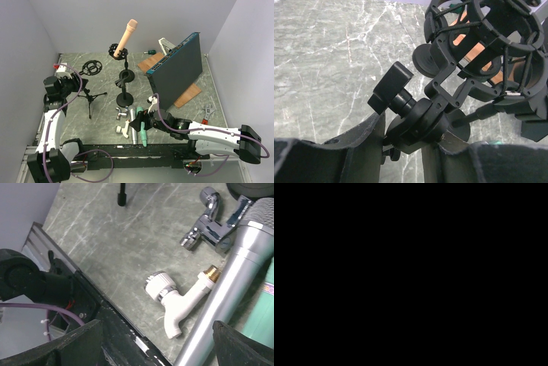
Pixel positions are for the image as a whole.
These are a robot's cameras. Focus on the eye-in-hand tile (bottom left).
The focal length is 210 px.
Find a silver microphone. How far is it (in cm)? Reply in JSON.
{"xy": [231, 284], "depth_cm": 22.2}
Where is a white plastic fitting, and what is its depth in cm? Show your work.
Position in the image: (176, 297)
Endpoints: (152, 275), (196, 305)
Apparent span = √((196 − 152)² + (305 − 275)²) = 53 px
Real span ≈ 7.1 cm
Distance from the camera = focal length × real span / apparent span = 210 × 7.1 / 53 = 28.1 cm
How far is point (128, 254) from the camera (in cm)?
36.4
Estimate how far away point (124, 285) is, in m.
0.36
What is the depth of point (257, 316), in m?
0.20
